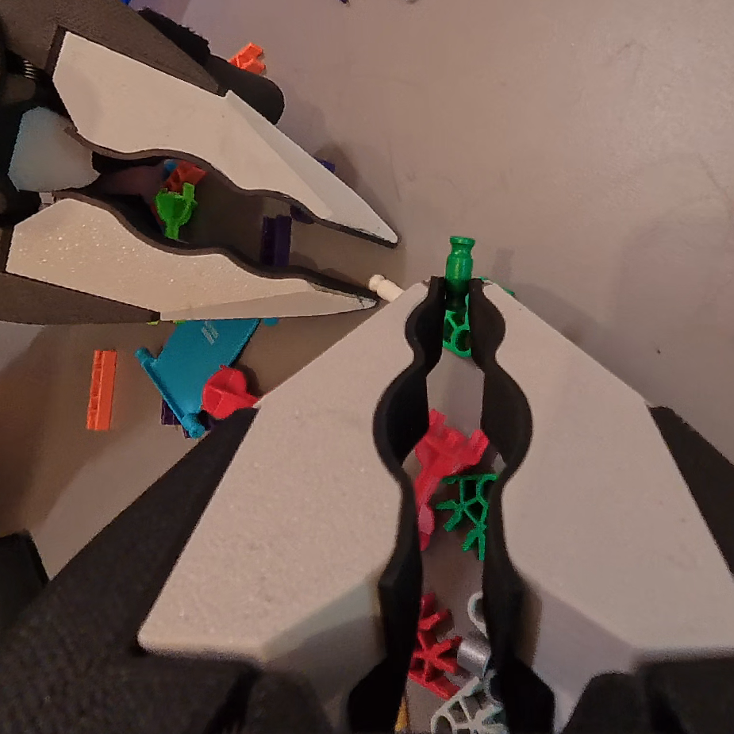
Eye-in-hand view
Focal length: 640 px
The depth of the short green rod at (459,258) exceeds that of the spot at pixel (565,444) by 59mm.
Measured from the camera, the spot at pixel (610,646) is 62mm away.
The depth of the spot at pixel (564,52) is 173mm.
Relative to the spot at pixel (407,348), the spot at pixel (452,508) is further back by 74mm.
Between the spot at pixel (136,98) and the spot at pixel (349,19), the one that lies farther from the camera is the spot at pixel (349,19).
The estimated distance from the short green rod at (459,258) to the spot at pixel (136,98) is 102mm.
